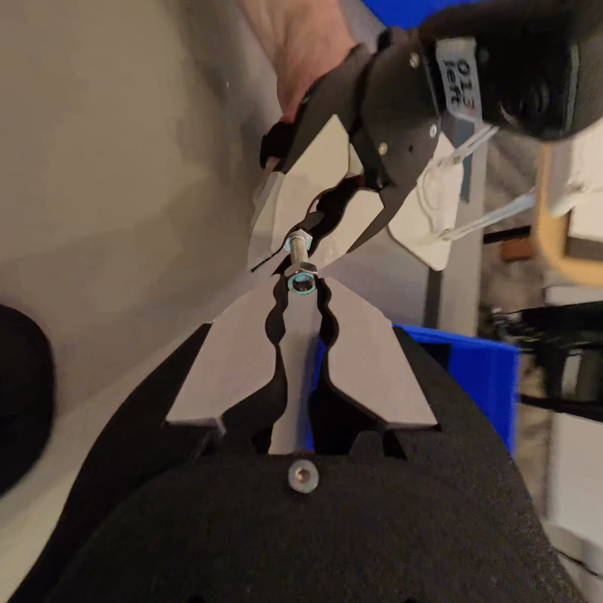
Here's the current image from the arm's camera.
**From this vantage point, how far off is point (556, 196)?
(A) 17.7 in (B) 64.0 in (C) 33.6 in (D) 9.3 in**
(D)

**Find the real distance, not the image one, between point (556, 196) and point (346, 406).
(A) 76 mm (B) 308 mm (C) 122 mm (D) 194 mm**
(B)

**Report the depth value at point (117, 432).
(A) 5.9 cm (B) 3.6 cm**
(A)

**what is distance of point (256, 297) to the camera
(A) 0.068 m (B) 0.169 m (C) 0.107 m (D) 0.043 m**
(C)

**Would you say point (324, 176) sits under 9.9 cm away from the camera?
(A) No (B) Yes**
(A)

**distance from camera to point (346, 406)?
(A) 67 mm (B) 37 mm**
(A)

